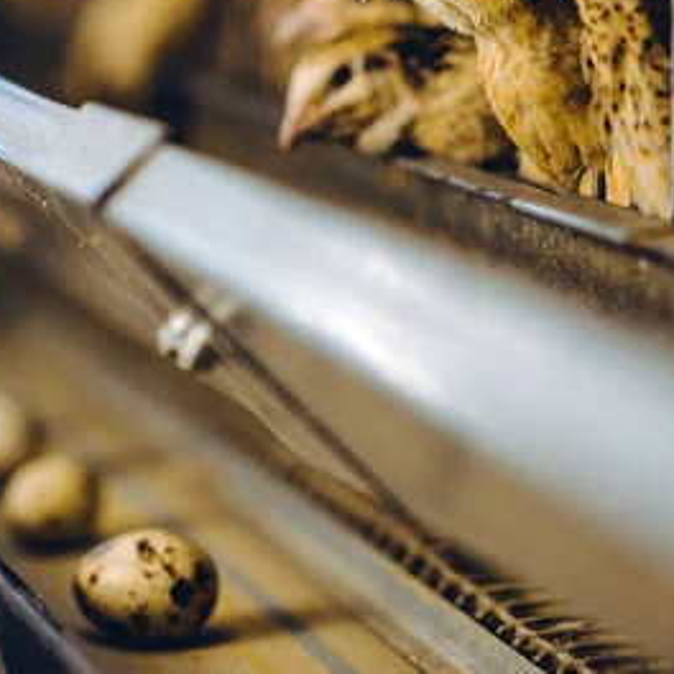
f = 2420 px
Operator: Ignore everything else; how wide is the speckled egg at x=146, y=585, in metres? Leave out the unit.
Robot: 0.026
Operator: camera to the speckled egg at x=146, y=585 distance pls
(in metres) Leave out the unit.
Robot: 0.553
